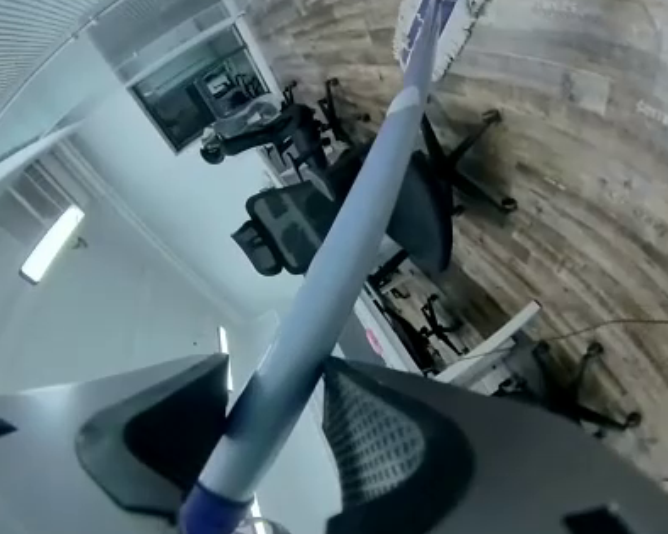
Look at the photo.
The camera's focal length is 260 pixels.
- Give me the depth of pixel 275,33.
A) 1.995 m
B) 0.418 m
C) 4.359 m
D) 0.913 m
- A) 1.995 m
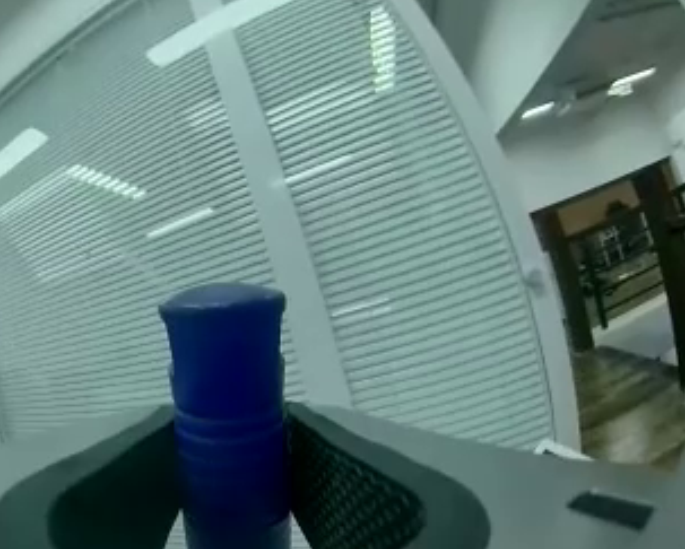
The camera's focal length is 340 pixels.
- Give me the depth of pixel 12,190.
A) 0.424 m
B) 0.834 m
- B) 0.834 m
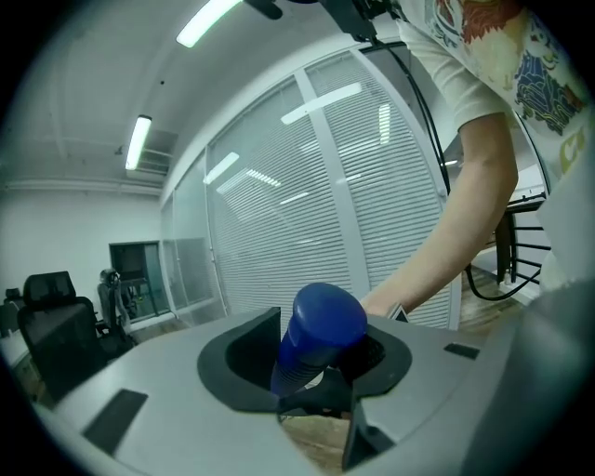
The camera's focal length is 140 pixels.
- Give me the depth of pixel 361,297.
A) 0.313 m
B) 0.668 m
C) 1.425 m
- B) 0.668 m
